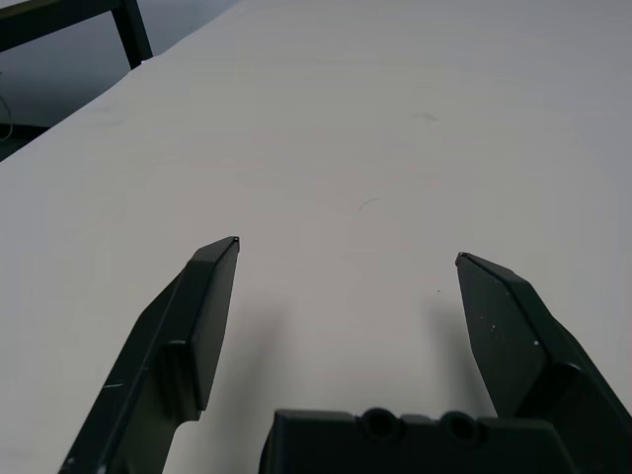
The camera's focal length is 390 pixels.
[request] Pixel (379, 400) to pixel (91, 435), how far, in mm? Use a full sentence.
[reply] The estimated distance from pixel (91, 435) to pixel (379, 400) is 102 millimetres.
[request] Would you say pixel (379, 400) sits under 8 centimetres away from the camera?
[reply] No
